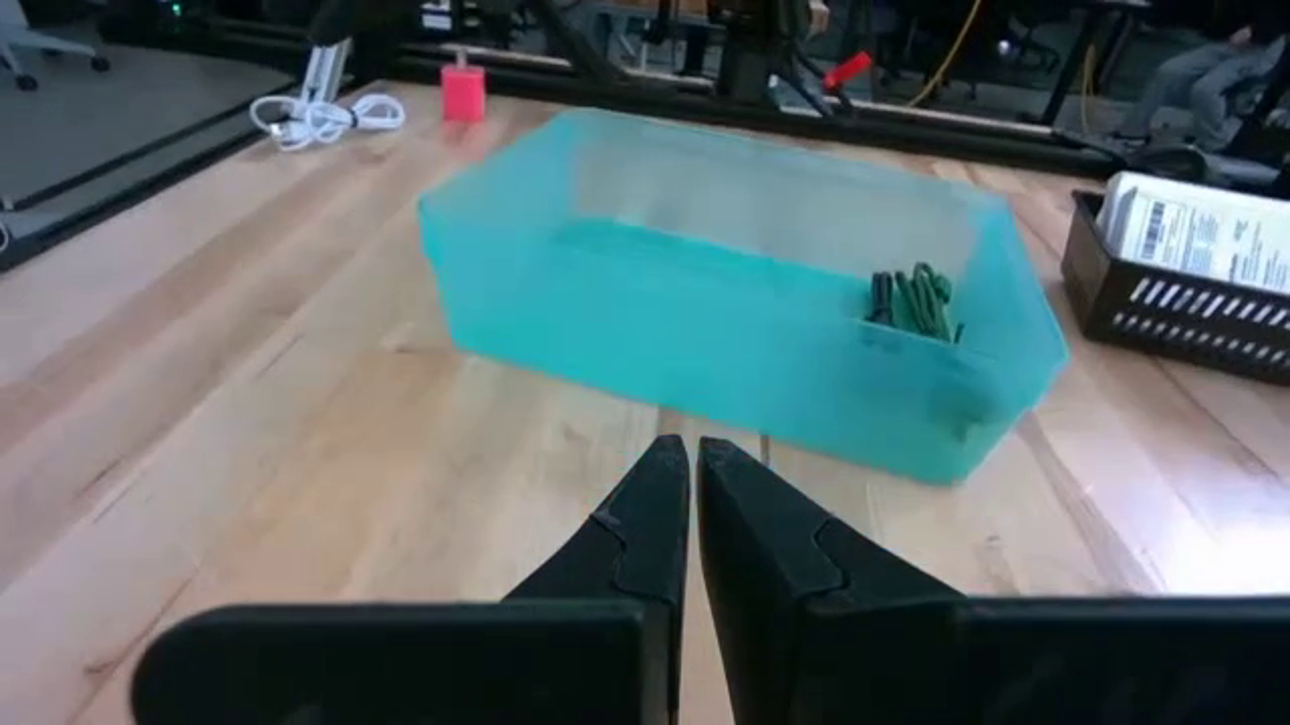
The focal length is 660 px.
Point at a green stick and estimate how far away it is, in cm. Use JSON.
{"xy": [918, 303], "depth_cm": 34.9}
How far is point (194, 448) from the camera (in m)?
0.236
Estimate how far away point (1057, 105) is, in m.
3.543
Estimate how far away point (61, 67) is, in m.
3.155
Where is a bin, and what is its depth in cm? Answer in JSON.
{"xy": [746, 321], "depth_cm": 24.2}
